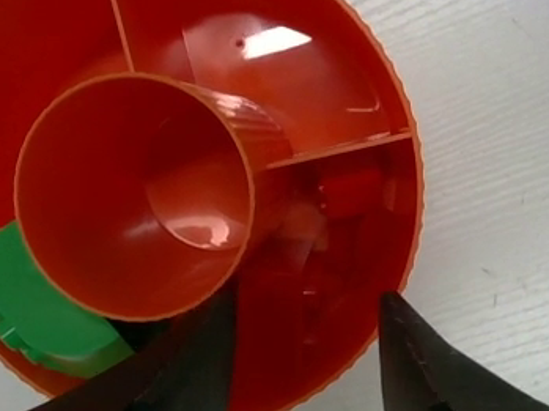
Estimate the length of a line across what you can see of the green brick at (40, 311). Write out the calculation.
Physical span ~ 2.0 cm
Endpoints: (6, 344), (60, 293)
Span in the image = sqrt((60 - 6)**2 + (344 - 293)**2) = 74 px
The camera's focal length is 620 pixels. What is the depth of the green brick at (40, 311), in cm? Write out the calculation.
Depth = focal length * physical span / span in the image = 620 * 2.0 / 74 = 16.8 cm
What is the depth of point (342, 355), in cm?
18.4
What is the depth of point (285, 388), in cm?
18.8
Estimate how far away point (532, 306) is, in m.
0.272
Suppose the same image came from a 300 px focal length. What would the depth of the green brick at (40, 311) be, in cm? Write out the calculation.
Depth = focal length * physical span / span in the image = 300 * 2.0 / 74 = 8.1 cm
